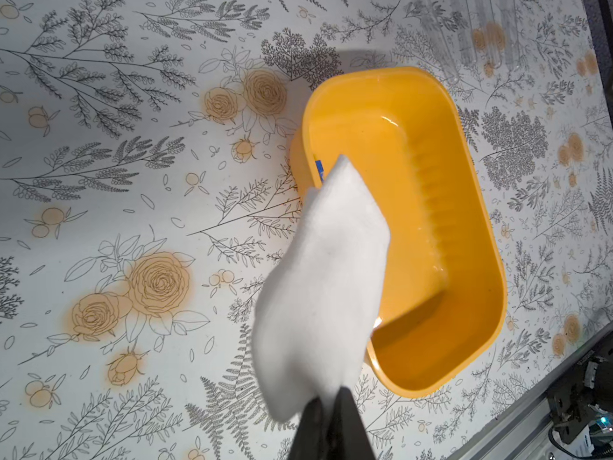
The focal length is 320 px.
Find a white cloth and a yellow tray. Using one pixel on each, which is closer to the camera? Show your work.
White cloth: at (341, 209), depth: about 11.3 cm
Yellow tray: at (381, 116), depth: about 33.1 cm
Depths: 11.3 < 33.1
Closer: white cloth
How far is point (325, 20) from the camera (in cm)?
31.9
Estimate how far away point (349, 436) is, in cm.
7.4
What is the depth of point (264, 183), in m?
0.274
